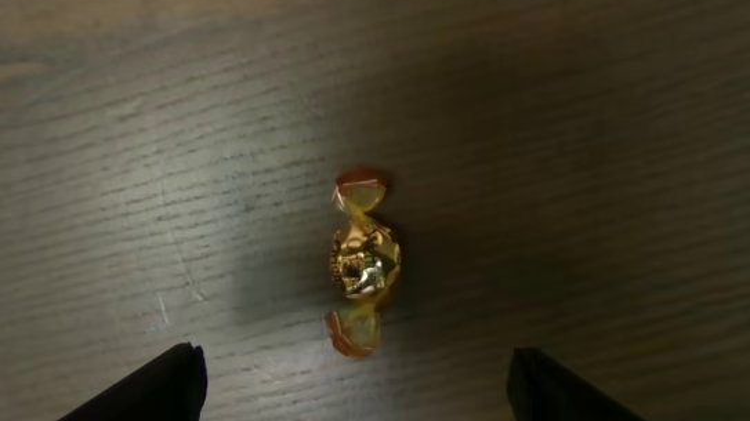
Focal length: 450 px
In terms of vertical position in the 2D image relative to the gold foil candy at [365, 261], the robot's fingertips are further down.
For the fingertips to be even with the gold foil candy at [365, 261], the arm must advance 0.04 meters.
